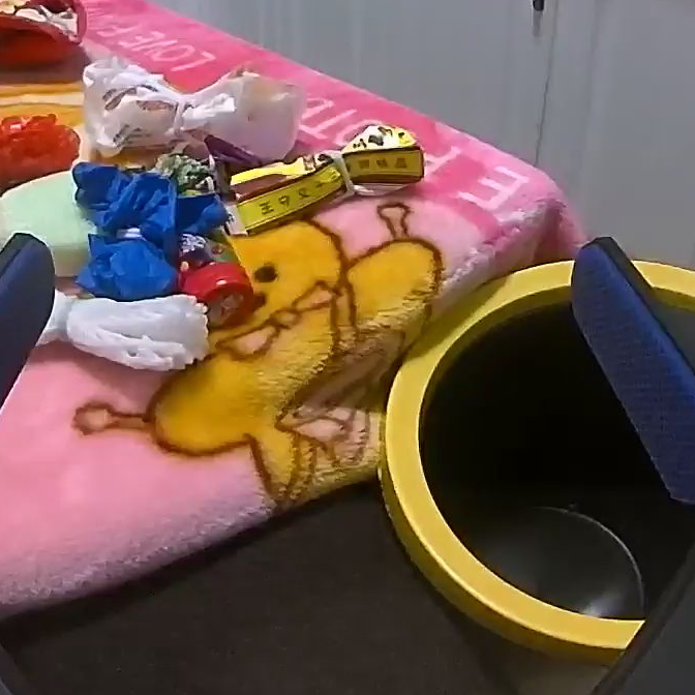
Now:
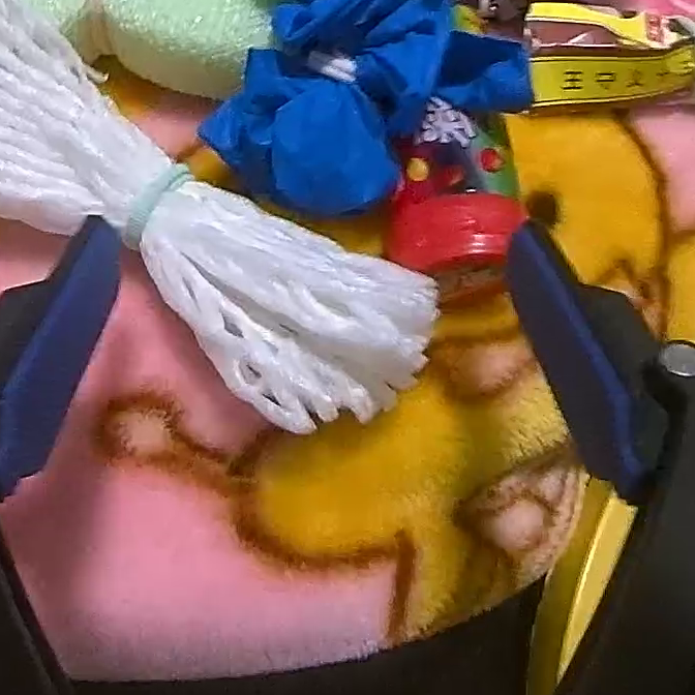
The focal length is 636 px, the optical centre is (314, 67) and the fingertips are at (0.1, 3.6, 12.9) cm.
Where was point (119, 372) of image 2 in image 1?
[76, 396]
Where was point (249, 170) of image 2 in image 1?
[105, 291]
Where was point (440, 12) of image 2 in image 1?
[169, 191]
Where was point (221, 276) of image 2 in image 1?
[107, 324]
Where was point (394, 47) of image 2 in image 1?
[154, 214]
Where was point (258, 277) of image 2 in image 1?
[122, 316]
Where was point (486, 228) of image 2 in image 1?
[221, 276]
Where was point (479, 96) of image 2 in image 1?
[202, 225]
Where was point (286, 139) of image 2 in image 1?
[118, 270]
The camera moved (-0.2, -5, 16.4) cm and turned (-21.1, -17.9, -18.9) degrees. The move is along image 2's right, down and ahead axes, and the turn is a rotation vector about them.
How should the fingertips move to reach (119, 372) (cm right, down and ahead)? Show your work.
In image 1: (76, 396)
Lens distortion: too large to triangulate
Depth by eye ≈ 12.8 cm
Right of the camera ≈ -4.4 cm
Down from the camera ≈ 7.0 cm
Offset = (right, down, depth) - fingertips = (-4.4, 7.0, 12.8) - (0.1, 3.6, 12.9) = (-4.5, 3.4, -0.1) cm
Between the fingers? no
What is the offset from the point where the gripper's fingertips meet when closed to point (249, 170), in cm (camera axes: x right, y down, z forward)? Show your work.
In image 1: (105, 291)
Lens distortion: too large to triangulate
Depth by eye ≈ 15.8 cm
Right of the camera = (x - centre x) · depth / focal length = (249 - 314) · 15.8 / 636 = -1.6 cm
Down from the camera = (y - centre y) · depth / focal length = (170 - 67) · 15.8 / 636 = 2.6 cm
Offset = (right, down, depth) - fingertips = (-1.6, 2.6, 15.8) - (0.1, 3.6, 12.9) = (-1.7, -1.0, 2.9) cm
Between the fingers? no
